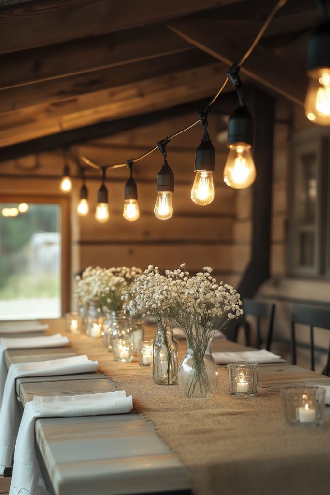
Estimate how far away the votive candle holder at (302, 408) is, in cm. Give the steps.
Edge pixels: (282, 405), (325, 405)
Physical size ≈ 12.5 cm
Size in pixels = 325 − 282 = 43 px
Focal length ≈ 570 px
Depth = focal length × physical size / size in pixels = 570 × 12.5 / 43 = 165.7 cm
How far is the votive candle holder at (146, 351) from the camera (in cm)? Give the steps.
Edge pixels: (145, 340), (145, 366)
Physical size ≈ 11.3 cm
Size in pixels = 366 − 340 = 26 px
Depth = focal length × physical size / size in pixels = 570 × 11.3 / 26 = 247.7 cm
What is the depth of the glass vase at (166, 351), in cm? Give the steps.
Edge pixels: (165, 326), (165, 385)
Physical size ≈ 22.7 cm
Size in pixels = 385 − 326 = 59 px
Depth = focal length × physical size / size in pixels = 570 × 22.7 / 59 = 219.3 cm
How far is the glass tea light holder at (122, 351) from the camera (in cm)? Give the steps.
Edge pixels: (122, 338), (122, 362)
Physical size ≈ 10.9 cm
Size in pixels = 362 − 338 = 24 px
Depth = focal length × physical size / size in pixels = 570 × 10.9 / 24 = 258.9 cm
